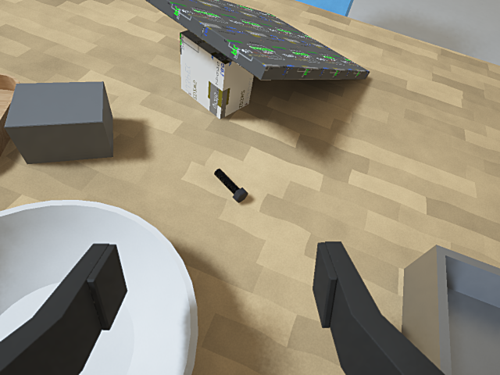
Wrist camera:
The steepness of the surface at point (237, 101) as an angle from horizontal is 90°.
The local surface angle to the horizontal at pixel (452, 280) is 90°.
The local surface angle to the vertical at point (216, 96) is 0°.
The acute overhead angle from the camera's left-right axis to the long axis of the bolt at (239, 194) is 48°.
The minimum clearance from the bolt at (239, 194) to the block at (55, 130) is 7 cm.
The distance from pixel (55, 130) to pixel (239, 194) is 12 cm.
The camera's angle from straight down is 38°.
